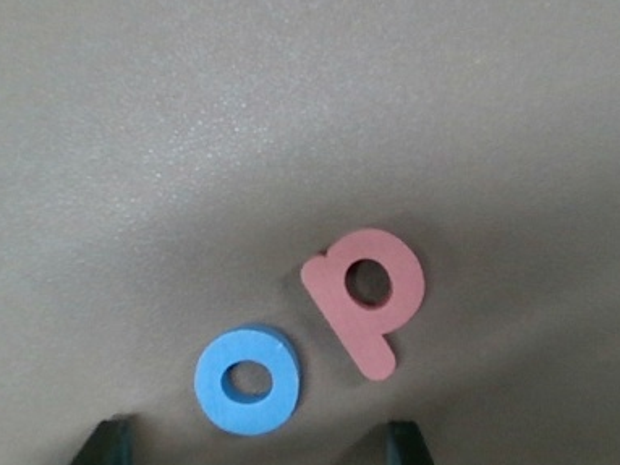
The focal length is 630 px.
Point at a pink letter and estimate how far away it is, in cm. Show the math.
Position in the image: (361, 326)
Edges: (332, 328), (421, 269)
Span in the image = √((421 - 332)² + (328 - 269)²) = 107 px
True span ≈ 2.5 cm
Depth = focal length × true span / span in the image = 630 × 2.5 / 107 = 14.7 cm
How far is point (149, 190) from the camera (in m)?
0.155
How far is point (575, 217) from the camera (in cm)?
15.1
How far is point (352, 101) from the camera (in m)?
0.152
